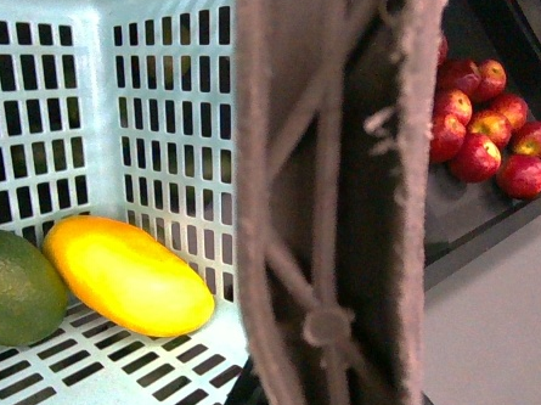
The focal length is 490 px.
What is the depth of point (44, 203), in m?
0.32
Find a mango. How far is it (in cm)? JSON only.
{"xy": [128, 274], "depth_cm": 28.5}
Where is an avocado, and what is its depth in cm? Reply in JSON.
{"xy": [0, 285], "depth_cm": 26.2}
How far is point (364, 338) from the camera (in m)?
0.06
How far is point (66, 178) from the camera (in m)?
0.32
